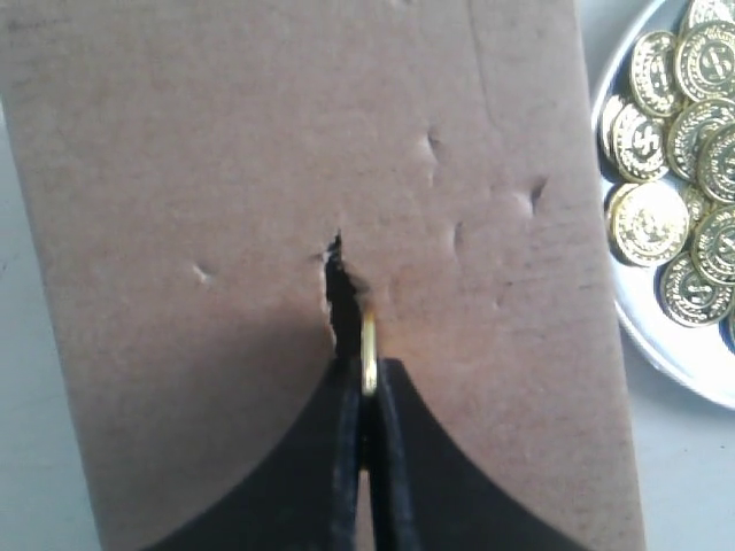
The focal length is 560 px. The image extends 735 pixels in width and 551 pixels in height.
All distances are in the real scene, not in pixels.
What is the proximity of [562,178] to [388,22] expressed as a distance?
5.4cm

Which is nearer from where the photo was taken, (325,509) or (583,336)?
(325,509)

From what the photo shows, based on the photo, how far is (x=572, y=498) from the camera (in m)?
0.141

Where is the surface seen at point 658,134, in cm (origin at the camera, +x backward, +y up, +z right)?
(-23.5, 4.7, 12.0)

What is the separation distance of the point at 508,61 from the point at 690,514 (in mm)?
236

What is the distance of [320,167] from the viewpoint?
13.2 centimetres

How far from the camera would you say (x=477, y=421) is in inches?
5.46

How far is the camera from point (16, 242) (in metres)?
0.235

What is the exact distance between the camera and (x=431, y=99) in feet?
0.431

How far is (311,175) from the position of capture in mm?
132

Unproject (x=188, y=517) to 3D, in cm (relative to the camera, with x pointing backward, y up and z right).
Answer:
(-13.8, -6.4, -4.3)

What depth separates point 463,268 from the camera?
5.32 inches

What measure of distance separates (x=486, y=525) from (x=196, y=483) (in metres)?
0.095

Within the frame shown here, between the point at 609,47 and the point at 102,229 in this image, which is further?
the point at 609,47

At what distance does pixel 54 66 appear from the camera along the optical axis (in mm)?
127

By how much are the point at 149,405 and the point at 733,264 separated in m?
0.236

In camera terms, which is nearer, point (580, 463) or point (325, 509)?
point (325, 509)
